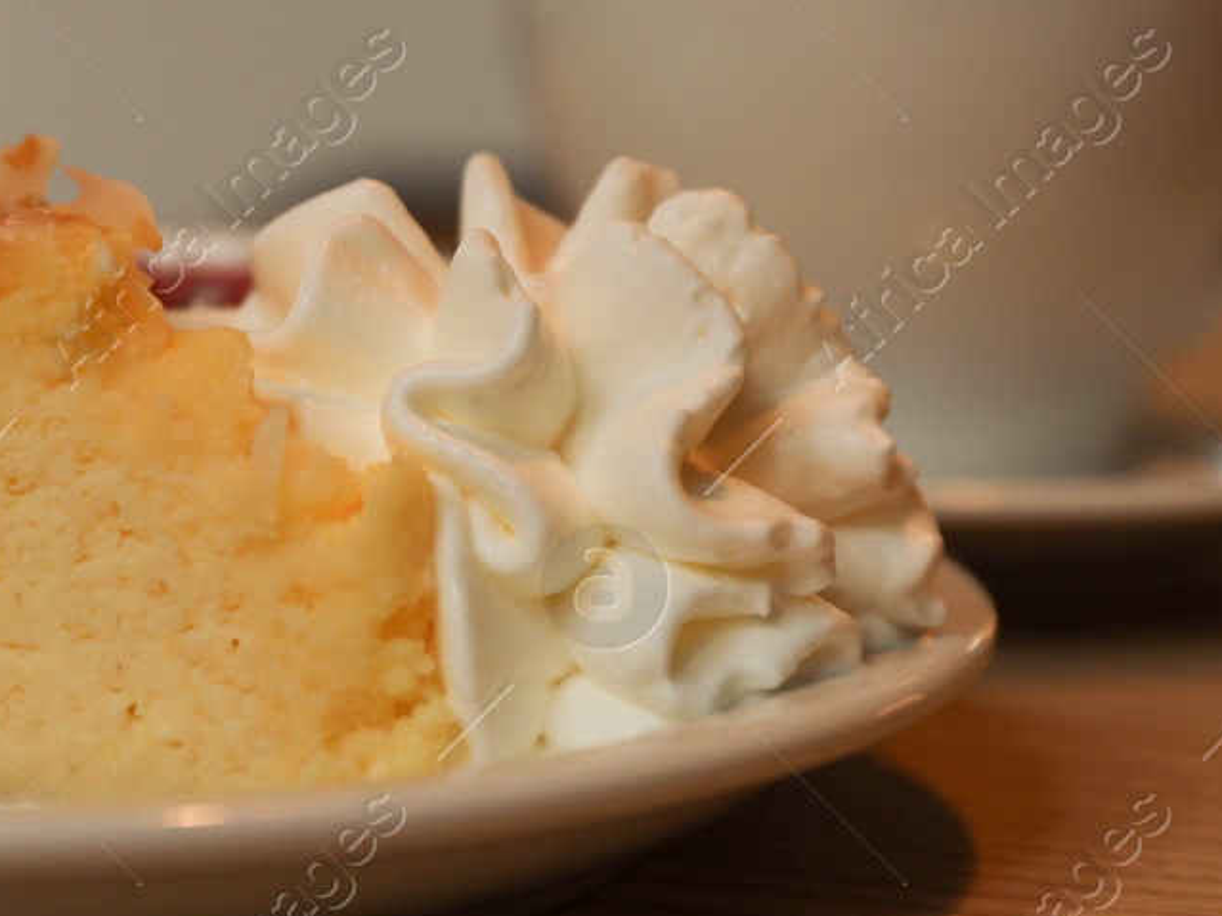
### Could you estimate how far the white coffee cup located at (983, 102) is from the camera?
The camera is 446 millimetres from the white coffee cup located at (983, 102).

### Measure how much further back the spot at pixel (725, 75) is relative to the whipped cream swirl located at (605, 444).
The spot at pixel (725, 75) is 114 millimetres farther back.

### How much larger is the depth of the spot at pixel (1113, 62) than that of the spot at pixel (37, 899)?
The spot at pixel (1113, 62) sits 154 millimetres further back.

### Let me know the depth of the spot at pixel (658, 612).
Roughly 330 millimetres from the viewpoint.

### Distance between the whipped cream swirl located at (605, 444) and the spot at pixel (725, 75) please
Somewhere around 121 millimetres.

